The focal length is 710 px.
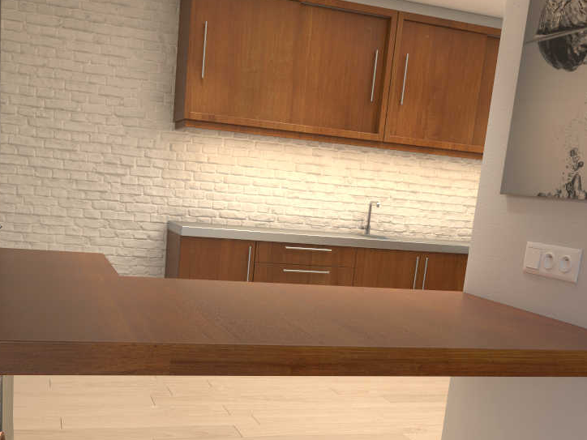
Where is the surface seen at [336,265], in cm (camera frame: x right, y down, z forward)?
(35, 37, 583)

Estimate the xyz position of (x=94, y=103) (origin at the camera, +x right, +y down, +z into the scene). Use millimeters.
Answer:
(-1563, -903, 5690)

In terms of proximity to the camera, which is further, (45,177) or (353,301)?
(45,177)

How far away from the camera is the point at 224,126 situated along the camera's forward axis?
18.4 ft

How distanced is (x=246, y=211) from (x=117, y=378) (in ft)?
7.35

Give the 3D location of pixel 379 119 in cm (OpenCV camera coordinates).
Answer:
(70, -80, 603)

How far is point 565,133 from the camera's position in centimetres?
241

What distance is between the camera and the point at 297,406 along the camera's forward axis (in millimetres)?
4100

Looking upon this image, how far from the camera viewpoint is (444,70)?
245 inches

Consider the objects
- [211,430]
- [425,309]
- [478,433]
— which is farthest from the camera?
[211,430]

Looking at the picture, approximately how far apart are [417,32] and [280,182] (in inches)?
63.9

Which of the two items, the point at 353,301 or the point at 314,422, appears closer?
the point at 353,301

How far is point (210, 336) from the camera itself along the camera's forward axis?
159 centimetres

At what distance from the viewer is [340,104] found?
5980 mm

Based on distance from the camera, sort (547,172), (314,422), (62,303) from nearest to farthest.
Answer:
(62,303)
(547,172)
(314,422)

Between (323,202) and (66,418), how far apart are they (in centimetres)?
345

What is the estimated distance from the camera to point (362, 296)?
2464 millimetres

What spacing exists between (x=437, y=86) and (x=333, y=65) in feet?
3.06

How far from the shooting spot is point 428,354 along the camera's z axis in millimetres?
1700

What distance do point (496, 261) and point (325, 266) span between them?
3.15 metres

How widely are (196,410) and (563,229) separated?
7.46 feet

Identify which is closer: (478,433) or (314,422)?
(478,433)

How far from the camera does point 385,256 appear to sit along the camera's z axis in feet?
19.6
